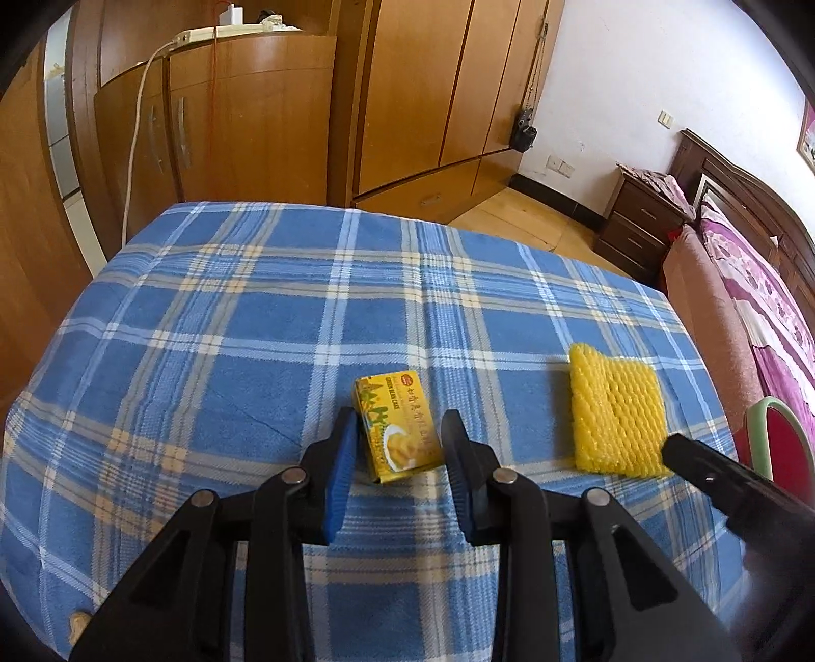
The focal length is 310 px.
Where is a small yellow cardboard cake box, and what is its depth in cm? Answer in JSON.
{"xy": [391, 403], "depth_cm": 11.8}
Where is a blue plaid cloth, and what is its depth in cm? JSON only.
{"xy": [216, 350], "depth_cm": 14.5}
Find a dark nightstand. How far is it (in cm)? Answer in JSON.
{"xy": [641, 219], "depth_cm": 122.1}
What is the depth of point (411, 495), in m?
0.117
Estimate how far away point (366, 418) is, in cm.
11.3
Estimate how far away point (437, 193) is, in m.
1.047
